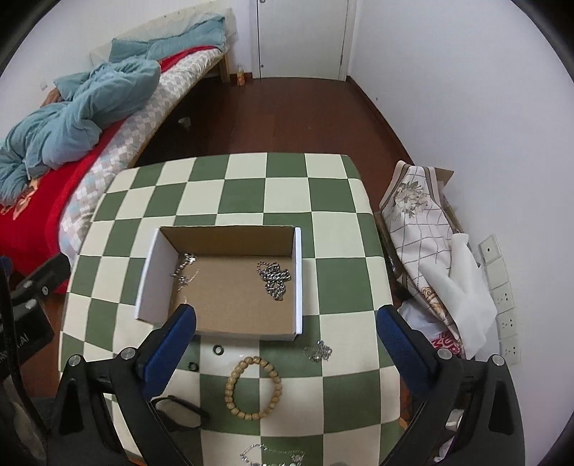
[request] Quick one: depth of pixel (239, 173) (cm)?
[reply] 39.1
[request] Is the distance from the camera to pixel (396, 95) smaller than the distance from the camera to pixel (206, 311)?
[reply] no
[request] Please report the distance between the lens and pixel (154, 345). Give it in cm.
[reply] 6.8
[request] Pixel (206, 71) and pixel (172, 284): which is further from the camera?
[reply] pixel (206, 71)
[request] dist pixel (206, 311) to pixel (206, 71) (cm)?
[reply] 147.4
[request] Please report the distance between the lens and pixel (307, 143). Give it in cm.
[reply] 115.0
[request] Measure pixel (172, 284) to pixel (396, 95), straight line. Give it in cm.
[reply] 146.9
